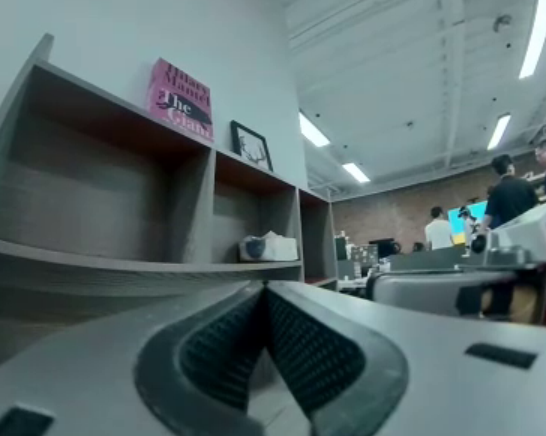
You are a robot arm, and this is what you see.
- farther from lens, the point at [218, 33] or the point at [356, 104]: The point at [356, 104]
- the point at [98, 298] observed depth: 31.8cm
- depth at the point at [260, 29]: 91.0cm
